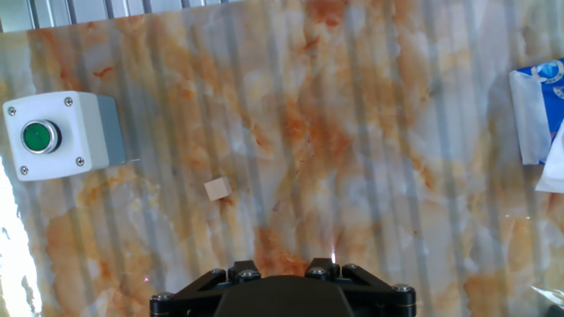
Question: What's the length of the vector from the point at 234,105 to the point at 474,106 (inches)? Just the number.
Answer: 9.7

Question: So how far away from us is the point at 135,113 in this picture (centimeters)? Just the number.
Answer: 42.1

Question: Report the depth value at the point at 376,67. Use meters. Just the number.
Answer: 0.408

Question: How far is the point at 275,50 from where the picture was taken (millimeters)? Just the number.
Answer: 410

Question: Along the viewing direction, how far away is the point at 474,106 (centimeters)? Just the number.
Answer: 40.8

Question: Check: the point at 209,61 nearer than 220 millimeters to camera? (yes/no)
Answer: No.

